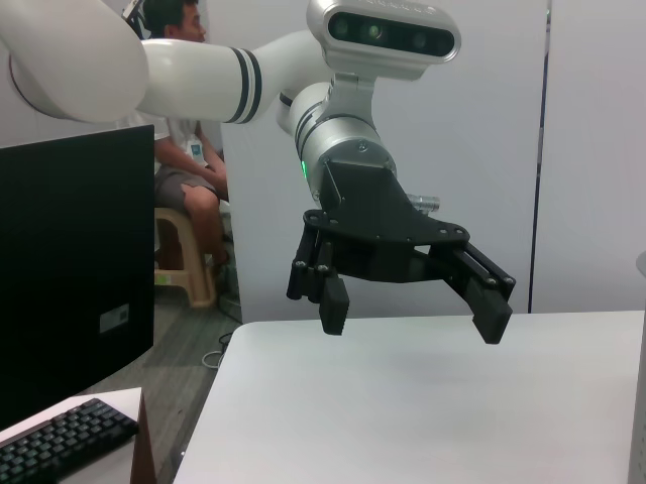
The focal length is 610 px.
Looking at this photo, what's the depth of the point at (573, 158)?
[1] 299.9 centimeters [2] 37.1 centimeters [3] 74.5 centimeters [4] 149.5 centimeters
3
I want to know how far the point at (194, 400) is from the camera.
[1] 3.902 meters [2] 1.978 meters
2
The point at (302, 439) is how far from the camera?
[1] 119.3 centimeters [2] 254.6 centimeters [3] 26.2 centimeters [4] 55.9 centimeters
4
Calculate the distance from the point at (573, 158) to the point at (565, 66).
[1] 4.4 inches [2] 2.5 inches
1
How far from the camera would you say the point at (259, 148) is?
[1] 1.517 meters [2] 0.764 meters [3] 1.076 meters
2
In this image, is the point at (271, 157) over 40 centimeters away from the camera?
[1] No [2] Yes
2
